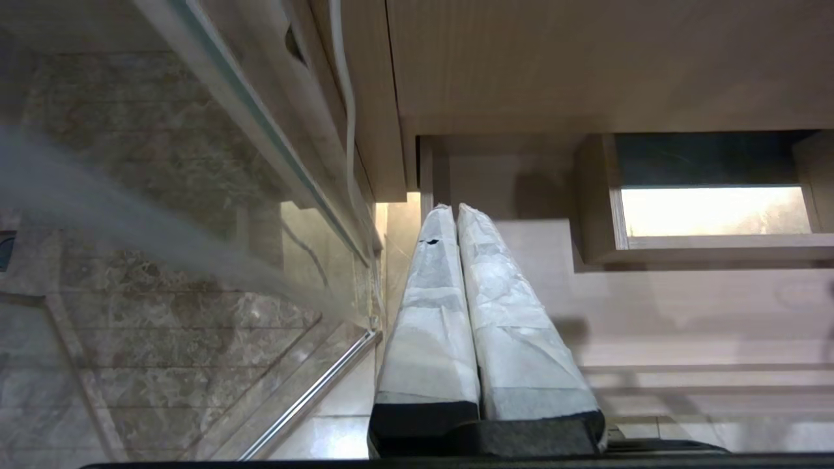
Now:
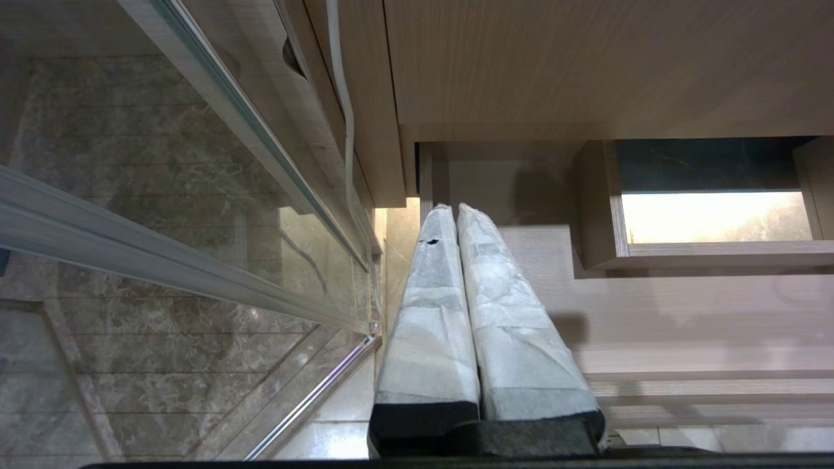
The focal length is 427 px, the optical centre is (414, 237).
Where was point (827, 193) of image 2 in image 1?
[825, 188]
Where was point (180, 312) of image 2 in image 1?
[181, 307]
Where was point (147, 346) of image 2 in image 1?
[149, 341]
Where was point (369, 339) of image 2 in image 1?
[369, 333]
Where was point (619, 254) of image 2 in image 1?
[618, 247]
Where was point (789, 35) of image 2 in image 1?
[786, 26]
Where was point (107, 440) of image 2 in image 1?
[109, 433]
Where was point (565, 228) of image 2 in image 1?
[565, 222]
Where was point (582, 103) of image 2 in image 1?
[581, 95]
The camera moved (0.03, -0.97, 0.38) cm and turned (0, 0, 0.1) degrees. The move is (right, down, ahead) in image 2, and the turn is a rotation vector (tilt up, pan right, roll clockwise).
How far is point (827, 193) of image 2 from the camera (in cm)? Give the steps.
Match in image 1: (825, 188)
Lens distortion: small
Corrected for the turn = (825, 188) rotated by (0, 0, -0.1) degrees = (825, 187)
Shift in y = 187 - 193 = -6 px, too small to triangulate
Depth ≈ 62.9 cm
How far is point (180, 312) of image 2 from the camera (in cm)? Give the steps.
Match in image 1: (181, 307)
Lens distortion: small
Corrected for the turn = (181, 307) rotated by (0, 0, -0.1) degrees = (181, 307)
Shift in y = 307 - 312 = -5 px, too small to triangulate
Depth ≈ 83.9 cm
